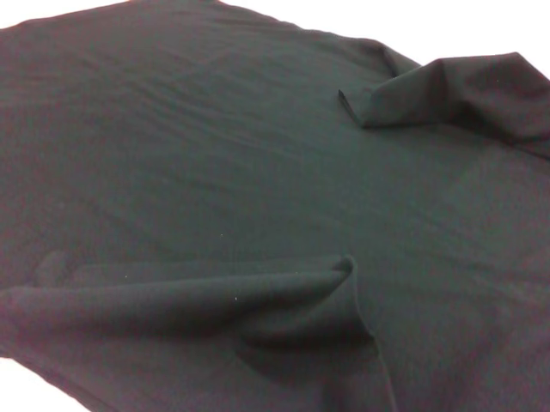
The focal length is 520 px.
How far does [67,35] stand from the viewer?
0.613 meters

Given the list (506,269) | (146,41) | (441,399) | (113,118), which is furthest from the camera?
(146,41)

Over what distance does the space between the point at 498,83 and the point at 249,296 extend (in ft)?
0.931

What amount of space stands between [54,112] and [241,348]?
0.301 meters

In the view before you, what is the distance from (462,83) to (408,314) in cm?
23.0

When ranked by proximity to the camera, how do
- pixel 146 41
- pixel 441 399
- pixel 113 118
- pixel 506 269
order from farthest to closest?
pixel 146 41 > pixel 113 118 > pixel 506 269 > pixel 441 399

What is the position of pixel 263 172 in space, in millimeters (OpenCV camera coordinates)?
(-4, -28, 401)

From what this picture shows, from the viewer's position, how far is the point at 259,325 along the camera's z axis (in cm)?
27.9

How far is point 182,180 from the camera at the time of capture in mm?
386

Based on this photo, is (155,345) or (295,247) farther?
(295,247)

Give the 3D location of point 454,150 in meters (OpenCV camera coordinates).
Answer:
(0.152, -0.048, 0.433)

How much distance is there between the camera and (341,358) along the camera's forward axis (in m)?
0.266

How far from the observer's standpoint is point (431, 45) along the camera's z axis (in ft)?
2.128

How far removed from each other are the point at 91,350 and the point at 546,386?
0.735ft

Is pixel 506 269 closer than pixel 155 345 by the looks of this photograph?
No

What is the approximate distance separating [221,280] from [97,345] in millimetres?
72

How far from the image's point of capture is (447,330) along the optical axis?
0.927ft

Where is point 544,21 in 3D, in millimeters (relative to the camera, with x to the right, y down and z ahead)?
(390, -267, 749)

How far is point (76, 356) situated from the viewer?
26.2 cm

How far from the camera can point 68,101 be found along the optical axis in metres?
0.478

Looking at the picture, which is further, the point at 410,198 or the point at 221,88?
the point at 221,88

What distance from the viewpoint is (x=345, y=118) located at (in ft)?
1.558

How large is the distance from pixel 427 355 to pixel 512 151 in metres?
0.241
